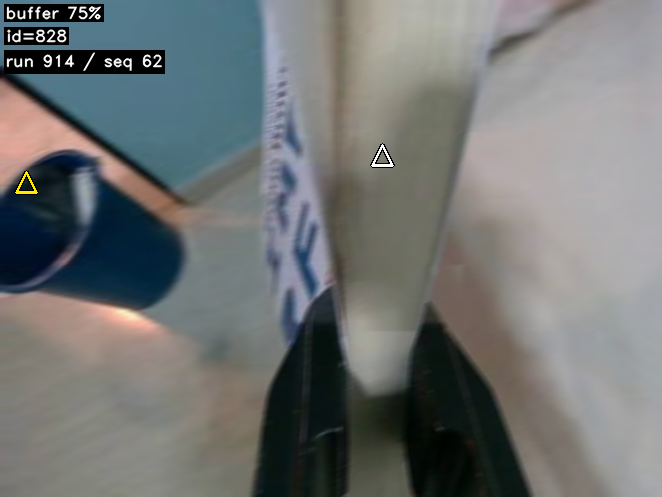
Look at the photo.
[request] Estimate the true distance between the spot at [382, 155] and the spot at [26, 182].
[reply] ~100.3 cm.
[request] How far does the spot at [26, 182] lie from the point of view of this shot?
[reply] ~83.9 cm.
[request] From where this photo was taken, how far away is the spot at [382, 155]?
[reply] ~5.8 cm.
